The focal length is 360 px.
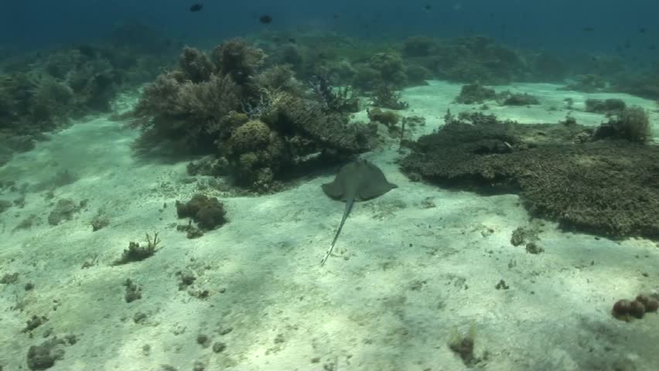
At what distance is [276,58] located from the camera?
68.6 feet

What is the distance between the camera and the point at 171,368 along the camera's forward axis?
4039 mm

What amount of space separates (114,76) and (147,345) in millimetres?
20949

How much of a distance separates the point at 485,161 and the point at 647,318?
407cm

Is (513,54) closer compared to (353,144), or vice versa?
(353,144)

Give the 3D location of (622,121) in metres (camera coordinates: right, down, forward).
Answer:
(6.26, -1.36, 7.77)

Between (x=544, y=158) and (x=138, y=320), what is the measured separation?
7.41 meters

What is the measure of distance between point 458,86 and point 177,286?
2049 centimetres

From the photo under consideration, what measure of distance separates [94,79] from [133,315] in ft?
55.0

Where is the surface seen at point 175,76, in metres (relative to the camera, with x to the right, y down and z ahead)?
(-4.80, -3.40, 11.30)

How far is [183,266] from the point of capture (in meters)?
5.71

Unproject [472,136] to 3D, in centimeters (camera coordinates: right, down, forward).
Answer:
(344, -118, 877)

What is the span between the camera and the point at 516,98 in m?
15.4

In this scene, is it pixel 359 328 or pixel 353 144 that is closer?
pixel 359 328

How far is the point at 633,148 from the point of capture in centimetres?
707

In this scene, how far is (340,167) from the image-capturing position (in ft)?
29.2

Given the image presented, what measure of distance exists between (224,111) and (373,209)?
538 centimetres

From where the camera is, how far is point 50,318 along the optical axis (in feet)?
16.6

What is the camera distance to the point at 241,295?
16.3ft

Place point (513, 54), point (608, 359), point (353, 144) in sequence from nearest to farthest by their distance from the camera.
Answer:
point (608, 359) < point (353, 144) < point (513, 54)

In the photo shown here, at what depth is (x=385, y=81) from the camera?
778 inches

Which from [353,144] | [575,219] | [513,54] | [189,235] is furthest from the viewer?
[513,54]

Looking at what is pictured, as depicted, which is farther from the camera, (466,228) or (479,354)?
(466,228)
